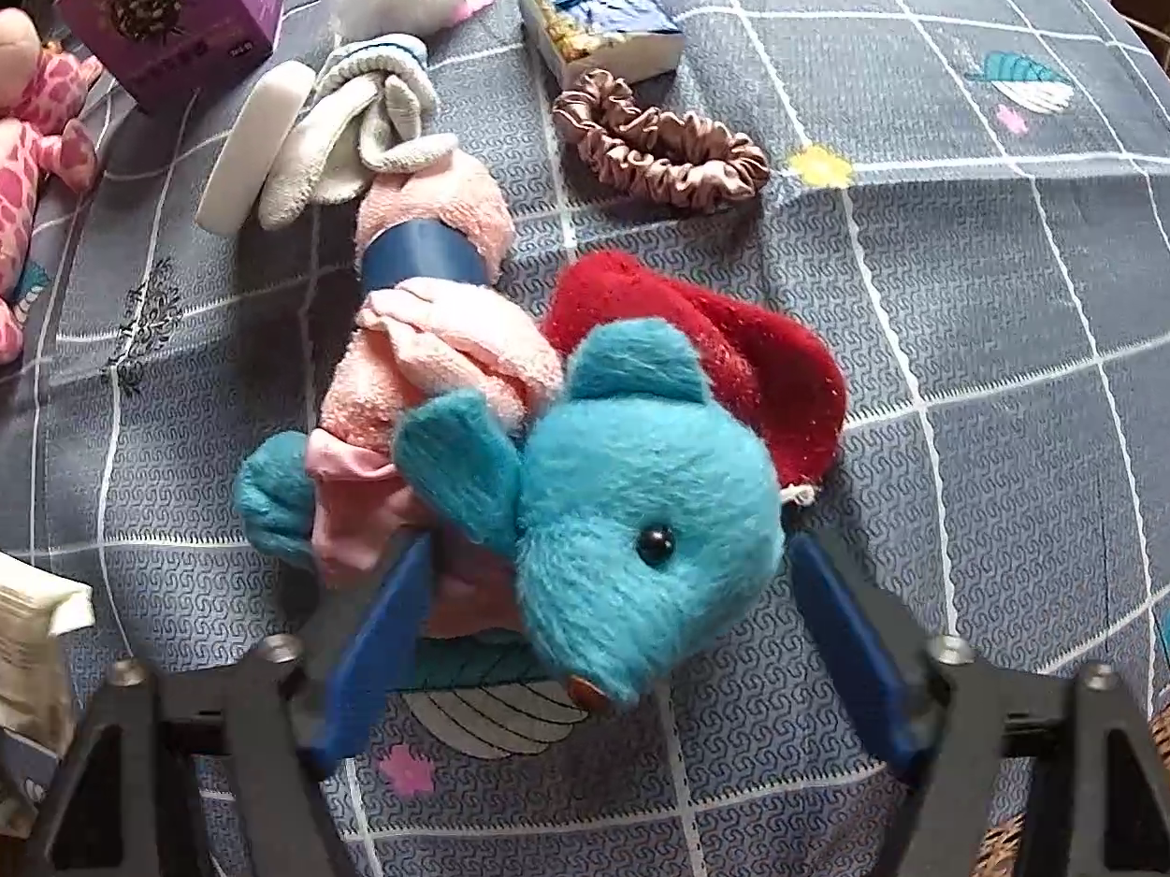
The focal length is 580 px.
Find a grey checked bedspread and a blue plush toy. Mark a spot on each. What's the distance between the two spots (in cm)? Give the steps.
Grey checked bedspread: at (1022, 251), depth ≈ 19.4 cm
Blue plush toy: at (632, 512), depth ≈ 10.8 cm
Offset across the image ≈ 18.7 cm
Depth offset = 19.4 - 10.8 = 8.6 cm
Total distance = √(offset across the image² + depth offset²) = √(18.7² + 8.6²) = 20.6 cm
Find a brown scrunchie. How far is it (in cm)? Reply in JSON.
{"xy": [689, 162], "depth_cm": 20.5}
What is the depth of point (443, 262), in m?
0.166
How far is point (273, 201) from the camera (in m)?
0.155
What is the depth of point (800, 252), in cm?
19.1
